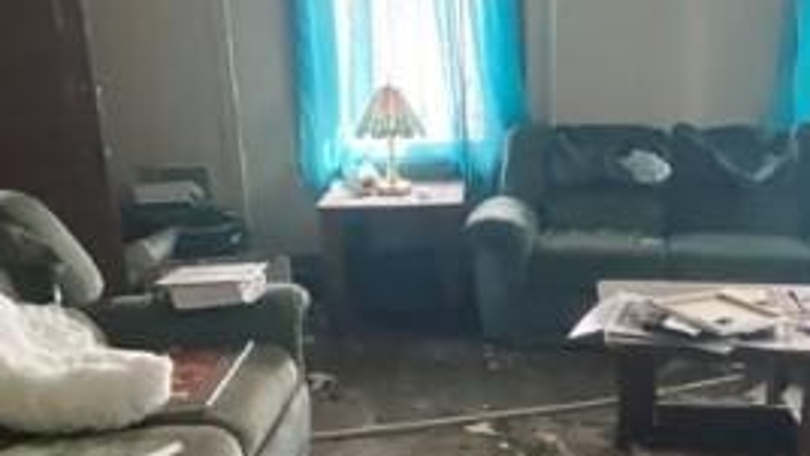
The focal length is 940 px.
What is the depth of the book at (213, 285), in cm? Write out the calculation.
Opposite edges: (157, 288), (268, 280)
Physical span ≈ 33.1 cm
Apparent span = √((268 - 157)² + (288 - 280)²) = 111 px
Distance = focal length × physical span / apparent span = 940 × 33.1 / 111 = 280.3 cm
